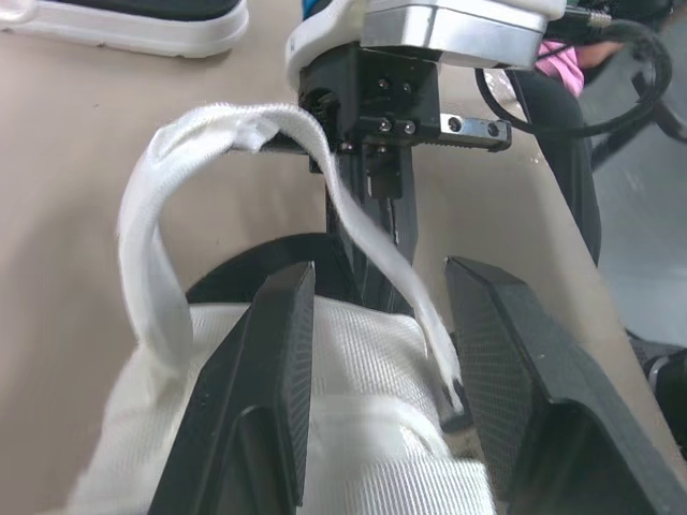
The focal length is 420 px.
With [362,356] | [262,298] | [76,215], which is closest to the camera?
[262,298]

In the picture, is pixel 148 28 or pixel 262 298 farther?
pixel 148 28

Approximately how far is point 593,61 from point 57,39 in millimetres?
1029

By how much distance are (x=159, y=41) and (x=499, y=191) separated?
0.235m

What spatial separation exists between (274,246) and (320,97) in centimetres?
6.6

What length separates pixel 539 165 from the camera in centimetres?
31.2

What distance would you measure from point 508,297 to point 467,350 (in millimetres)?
20

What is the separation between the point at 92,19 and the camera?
24.5 centimetres

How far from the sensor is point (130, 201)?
0.087 m

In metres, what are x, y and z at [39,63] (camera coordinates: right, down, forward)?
(-0.174, -0.108, 0.239)

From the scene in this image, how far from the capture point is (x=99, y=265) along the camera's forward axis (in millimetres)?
176

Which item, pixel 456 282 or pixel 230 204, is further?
pixel 230 204

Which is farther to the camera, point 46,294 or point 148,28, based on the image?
point 148,28

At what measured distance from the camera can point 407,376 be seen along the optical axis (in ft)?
0.361

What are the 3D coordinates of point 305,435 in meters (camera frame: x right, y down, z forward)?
(-0.007, 0.030, 0.071)

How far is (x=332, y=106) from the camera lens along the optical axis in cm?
16.2

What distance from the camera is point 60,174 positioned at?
0.198 m

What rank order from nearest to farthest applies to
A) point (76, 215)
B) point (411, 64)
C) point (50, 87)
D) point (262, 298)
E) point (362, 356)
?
point (262, 298) < point (362, 356) < point (411, 64) < point (76, 215) < point (50, 87)

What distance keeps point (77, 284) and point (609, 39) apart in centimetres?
21.4

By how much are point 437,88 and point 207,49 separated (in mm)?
177

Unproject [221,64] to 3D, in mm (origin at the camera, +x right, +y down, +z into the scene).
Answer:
(-82, -125, 278)

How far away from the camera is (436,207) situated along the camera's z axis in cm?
25.5

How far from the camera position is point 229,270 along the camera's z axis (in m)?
0.179
